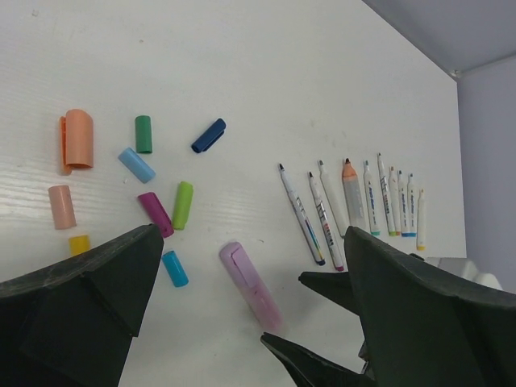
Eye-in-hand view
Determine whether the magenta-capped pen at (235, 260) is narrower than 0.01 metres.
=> Nope
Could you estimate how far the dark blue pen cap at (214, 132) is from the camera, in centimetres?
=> 30.1
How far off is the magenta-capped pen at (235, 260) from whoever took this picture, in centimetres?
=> 29.5
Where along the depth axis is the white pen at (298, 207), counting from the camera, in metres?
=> 0.367
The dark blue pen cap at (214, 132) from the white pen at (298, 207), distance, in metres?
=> 0.133
